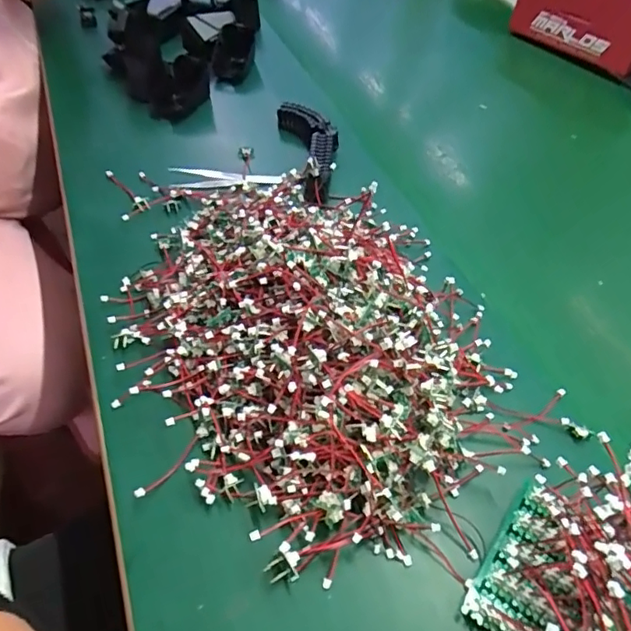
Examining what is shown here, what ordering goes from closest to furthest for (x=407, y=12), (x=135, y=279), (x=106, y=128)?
(x=135, y=279)
(x=106, y=128)
(x=407, y=12)

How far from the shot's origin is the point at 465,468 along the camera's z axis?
1.127ft

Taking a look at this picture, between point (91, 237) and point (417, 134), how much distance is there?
44.10 inches

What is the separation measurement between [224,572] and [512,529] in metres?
0.162

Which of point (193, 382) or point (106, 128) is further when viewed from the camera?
point (106, 128)

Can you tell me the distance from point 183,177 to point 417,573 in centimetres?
38.7

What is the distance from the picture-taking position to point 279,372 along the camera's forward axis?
332mm

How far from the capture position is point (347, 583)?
29.8 cm

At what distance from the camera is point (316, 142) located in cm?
54.5

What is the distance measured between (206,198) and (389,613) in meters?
0.363

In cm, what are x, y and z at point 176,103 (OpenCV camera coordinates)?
(-15.7, -23.9, 61.9)

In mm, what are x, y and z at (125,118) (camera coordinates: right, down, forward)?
(-206, -213, 594)

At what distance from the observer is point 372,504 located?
1.012ft

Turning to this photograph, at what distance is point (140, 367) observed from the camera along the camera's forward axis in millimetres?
375

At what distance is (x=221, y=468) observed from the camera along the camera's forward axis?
32.8 centimetres

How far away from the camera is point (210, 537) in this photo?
0.312 metres

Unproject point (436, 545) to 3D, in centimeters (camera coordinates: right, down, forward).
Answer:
(6.9, 13.1, 31.2)

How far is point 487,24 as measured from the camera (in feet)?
3.794

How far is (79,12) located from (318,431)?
0.726 m

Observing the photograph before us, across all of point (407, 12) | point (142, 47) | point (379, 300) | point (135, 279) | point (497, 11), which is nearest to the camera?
point (379, 300)

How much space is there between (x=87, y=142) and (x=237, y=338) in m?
0.310

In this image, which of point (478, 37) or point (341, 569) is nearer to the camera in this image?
point (341, 569)

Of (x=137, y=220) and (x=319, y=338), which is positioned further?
(x=137, y=220)
